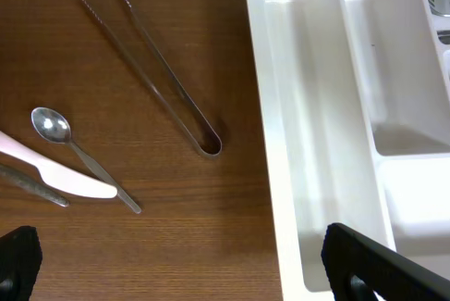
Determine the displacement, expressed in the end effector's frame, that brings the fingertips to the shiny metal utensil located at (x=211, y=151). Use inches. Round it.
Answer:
right: 1 inch / down: 3 inches / forward: 8 inches
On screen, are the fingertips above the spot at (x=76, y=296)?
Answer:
yes
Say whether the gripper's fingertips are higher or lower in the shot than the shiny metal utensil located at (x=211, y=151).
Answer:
lower
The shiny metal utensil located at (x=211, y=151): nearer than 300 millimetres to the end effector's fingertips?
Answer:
yes
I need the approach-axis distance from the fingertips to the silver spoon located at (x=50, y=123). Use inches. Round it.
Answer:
7 inches
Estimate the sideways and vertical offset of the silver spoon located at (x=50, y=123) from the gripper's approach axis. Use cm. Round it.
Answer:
left: 13 centimetres / down: 4 centimetres
